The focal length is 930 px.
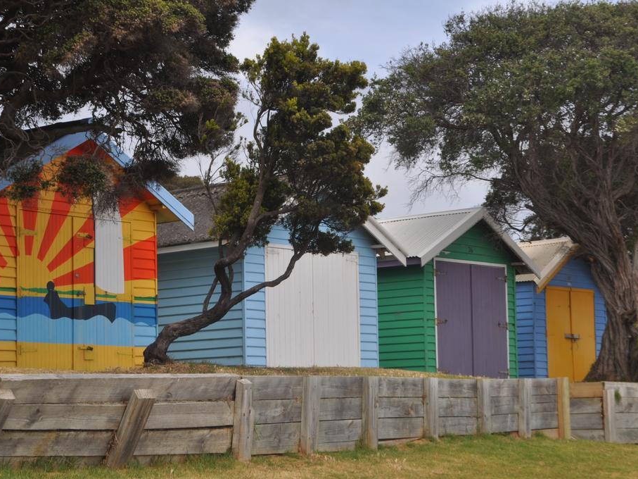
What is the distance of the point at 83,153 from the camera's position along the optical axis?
13669mm

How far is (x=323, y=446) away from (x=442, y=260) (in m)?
12.0

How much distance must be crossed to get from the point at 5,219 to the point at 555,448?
29.2 feet

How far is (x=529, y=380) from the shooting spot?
14.1 meters

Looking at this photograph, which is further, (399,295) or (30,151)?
(399,295)

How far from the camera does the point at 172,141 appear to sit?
14.3 m

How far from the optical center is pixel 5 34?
42.2 feet

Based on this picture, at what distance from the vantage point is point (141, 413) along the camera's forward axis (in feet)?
27.2

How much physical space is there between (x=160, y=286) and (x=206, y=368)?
218 inches

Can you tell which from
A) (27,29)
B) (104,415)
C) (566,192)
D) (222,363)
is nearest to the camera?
(104,415)

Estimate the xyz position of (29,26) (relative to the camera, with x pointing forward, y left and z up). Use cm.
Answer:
(1266, 393, 289)

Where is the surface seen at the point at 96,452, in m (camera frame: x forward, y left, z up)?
(8.18, 1.95, -1.87)

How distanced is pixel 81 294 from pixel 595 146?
12.2 meters

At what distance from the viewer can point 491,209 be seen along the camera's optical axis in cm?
2479

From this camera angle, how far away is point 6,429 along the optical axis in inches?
297

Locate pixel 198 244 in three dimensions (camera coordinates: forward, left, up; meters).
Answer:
(18.32, 2.38, -0.09)

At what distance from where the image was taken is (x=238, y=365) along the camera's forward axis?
17.4 meters

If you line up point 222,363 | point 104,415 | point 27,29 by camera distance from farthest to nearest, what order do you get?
point 222,363, point 27,29, point 104,415

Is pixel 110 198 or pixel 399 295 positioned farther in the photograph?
pixel 399 295

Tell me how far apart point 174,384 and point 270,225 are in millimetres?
6574

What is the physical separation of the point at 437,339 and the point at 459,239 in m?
2.61

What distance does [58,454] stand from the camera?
790cm

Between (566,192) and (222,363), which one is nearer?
(222,363)
